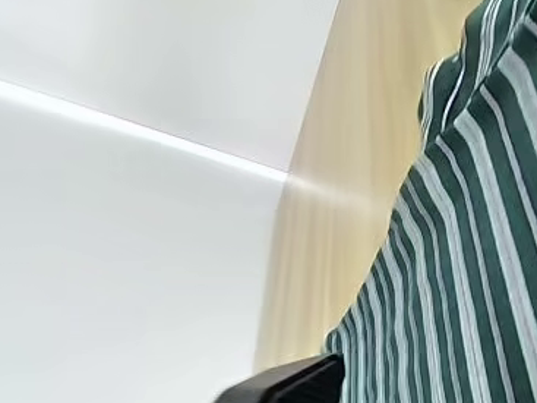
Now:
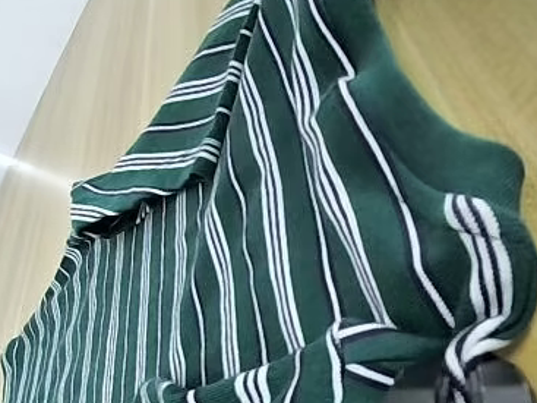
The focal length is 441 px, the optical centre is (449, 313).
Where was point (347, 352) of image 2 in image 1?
moved
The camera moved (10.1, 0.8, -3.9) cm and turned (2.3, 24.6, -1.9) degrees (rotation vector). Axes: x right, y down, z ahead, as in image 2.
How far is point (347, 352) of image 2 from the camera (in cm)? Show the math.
In image 1: it moved, so can't triangulate
Estimated depth ≈ 11.4 cm
